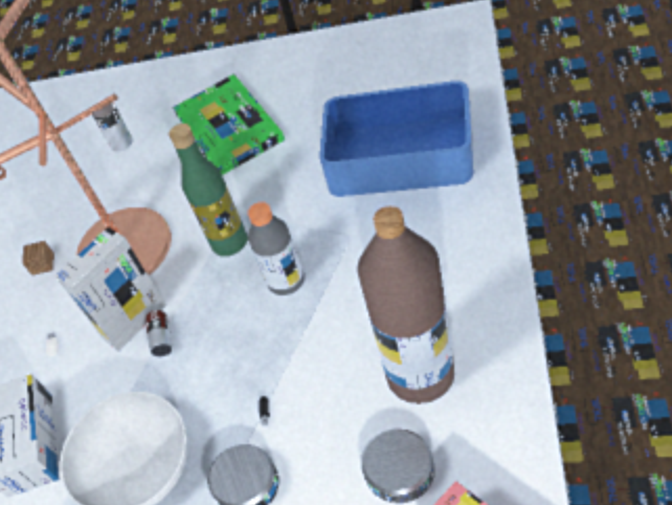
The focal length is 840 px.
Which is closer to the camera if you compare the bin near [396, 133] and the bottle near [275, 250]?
The bottle.
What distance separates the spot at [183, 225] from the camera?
Approx. 1.33 m.
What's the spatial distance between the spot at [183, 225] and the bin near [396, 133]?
Approx. 0.37 m.
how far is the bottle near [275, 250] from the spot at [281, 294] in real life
Approx. 0.10 m.
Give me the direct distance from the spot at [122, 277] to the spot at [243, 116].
Approx. 0.42 m.
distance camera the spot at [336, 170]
Approx. 1.26 m.
